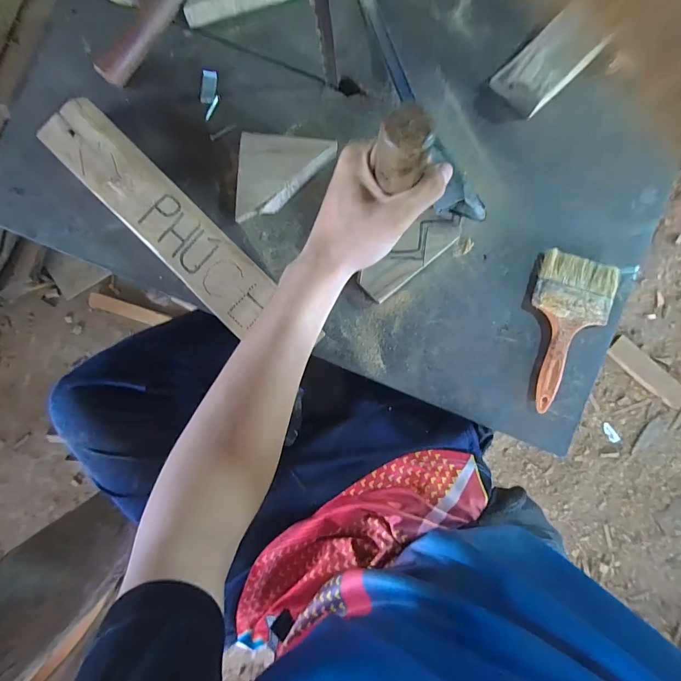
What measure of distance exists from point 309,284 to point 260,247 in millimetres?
198

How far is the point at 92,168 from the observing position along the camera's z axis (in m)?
0.425

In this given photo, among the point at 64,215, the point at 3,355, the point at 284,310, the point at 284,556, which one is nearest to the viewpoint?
the point at 284,310

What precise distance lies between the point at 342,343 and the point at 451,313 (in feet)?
0.457

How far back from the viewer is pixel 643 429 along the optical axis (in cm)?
123.5

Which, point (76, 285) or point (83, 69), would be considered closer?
point (83, 69)

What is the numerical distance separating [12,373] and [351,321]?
1.241m

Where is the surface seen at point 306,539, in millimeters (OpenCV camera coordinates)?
(-38, 222, 416)

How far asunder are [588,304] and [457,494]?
0.902 ft

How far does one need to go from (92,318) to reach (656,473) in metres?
1.899

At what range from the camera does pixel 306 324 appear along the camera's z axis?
297mm

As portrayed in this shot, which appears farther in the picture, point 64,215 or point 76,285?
point 76,285

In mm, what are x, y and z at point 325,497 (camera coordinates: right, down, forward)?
(-18, 190, 449)

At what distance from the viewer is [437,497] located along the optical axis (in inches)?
16.70

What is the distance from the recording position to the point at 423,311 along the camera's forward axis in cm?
46.0

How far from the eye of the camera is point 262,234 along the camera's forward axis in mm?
460

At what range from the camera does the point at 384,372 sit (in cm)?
45.5

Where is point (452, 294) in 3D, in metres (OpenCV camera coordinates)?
(0.137, -0.057, 0.457)

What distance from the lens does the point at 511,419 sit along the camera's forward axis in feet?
1.495

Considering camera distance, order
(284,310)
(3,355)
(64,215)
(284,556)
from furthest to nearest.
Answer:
(3,355), (64,215), (284,556), (284,310)

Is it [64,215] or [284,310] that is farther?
[64,215]

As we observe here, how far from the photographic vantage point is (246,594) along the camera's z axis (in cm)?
42.2

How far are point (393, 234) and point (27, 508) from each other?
152.5 centimetres
